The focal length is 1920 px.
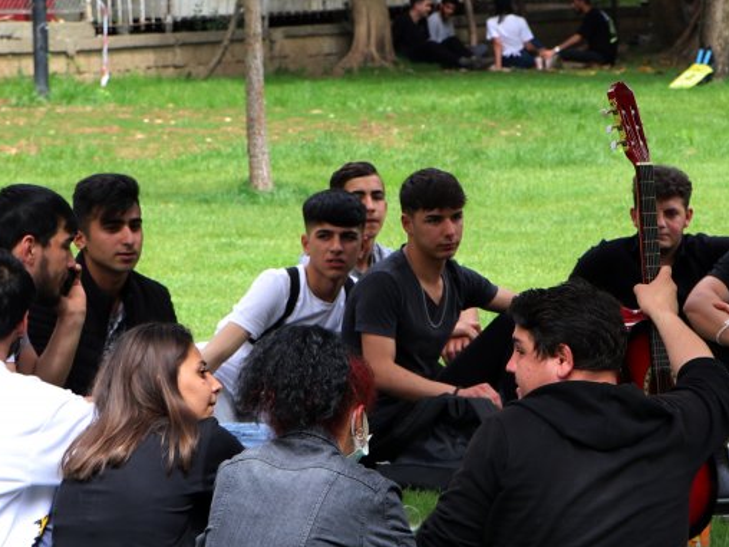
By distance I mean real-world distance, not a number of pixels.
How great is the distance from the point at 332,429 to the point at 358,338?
2.71m

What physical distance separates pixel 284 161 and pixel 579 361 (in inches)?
479

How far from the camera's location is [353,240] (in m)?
7.28

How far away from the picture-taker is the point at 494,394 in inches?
284

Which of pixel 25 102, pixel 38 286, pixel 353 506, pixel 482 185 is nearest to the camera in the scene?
pixel 353 506

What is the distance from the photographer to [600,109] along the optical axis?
20.2 m

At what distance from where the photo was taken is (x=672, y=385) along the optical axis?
579 centimetres

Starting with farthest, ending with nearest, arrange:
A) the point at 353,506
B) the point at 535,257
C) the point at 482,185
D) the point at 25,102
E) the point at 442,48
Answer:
the point at 442,48 → the point at 25,102 → the point at 482,185 → the point at 535,257 → the point at 353,506

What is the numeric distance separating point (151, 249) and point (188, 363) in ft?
25.0

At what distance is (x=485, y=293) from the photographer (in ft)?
25.3

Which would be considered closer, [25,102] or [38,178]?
[38,178]

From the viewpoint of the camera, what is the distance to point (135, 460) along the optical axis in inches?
196

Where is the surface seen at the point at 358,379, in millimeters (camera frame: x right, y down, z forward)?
(-15, 260, 4715)

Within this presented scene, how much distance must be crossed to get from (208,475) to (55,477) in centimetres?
61

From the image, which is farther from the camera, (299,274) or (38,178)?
(38,178)

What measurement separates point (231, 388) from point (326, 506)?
271cm

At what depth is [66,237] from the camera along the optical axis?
6.59 meters

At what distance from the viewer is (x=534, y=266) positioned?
11.5m

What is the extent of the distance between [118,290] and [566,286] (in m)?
2.51

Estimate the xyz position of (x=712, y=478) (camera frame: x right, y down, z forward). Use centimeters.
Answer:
(108, 64, 590)

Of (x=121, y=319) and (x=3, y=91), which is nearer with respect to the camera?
(x=121, y=319)

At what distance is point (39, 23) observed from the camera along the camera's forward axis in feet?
66.8

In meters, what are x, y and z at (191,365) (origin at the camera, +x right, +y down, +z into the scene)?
(-0.45, 0.24, 5.02)
